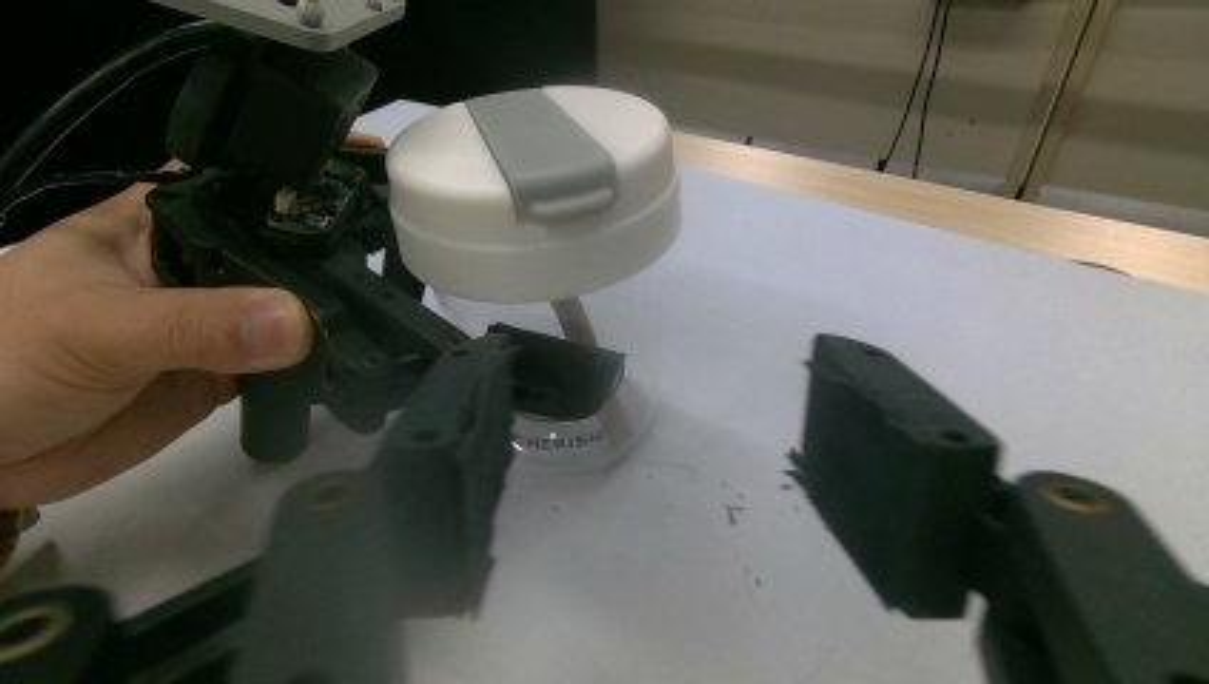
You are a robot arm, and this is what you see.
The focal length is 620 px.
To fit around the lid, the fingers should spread 7 cm.
